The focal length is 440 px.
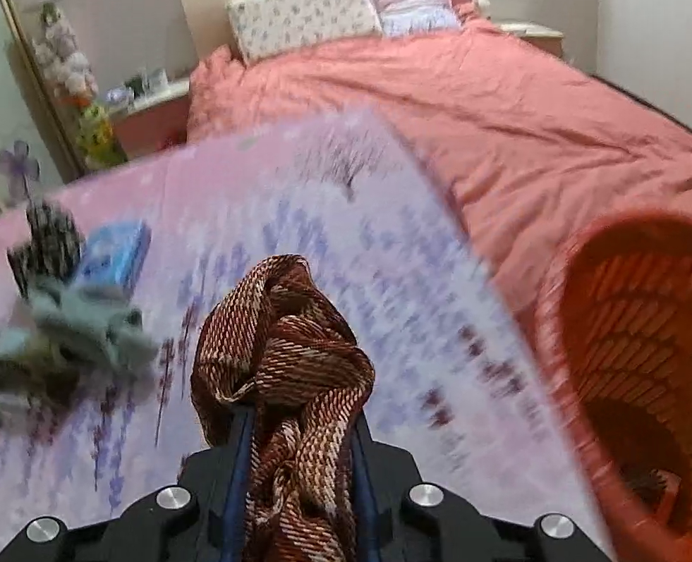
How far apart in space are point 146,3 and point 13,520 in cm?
231.1

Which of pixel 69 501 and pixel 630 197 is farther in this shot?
pixel 630 197

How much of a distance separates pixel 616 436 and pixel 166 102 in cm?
200.0

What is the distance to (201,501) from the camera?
0.067 metres

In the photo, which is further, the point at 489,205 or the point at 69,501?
the point at 489,205

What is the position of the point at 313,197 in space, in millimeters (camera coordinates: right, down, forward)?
(-24, -64, 325)

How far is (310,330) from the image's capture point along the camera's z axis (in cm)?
11.0

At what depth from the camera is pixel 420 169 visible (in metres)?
0.340

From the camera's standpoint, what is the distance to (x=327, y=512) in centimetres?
7.6

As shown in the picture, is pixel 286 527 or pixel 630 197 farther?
pixel 630 197

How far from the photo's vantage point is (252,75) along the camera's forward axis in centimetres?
158.5

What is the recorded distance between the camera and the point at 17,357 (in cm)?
19.9

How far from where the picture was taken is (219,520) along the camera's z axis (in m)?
0.063

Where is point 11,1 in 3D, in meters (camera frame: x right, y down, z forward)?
(-1.650, -1.507, 1.382)

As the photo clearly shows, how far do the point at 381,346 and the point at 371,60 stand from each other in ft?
5.324

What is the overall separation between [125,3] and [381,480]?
239.4 centimetres

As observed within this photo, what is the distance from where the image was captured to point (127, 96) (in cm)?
175.5

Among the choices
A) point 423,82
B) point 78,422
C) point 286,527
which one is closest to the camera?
point 286,527

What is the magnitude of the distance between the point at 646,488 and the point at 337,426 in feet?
1.379

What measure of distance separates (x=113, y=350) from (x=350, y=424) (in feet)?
0.530

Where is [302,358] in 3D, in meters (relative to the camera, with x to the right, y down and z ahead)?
(-0.010, 0.018, 0.102)

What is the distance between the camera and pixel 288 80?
1.481 metres

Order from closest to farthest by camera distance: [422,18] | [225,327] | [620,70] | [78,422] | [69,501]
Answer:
[225,327], [69,501], [78,422], [422,18], [620,70]
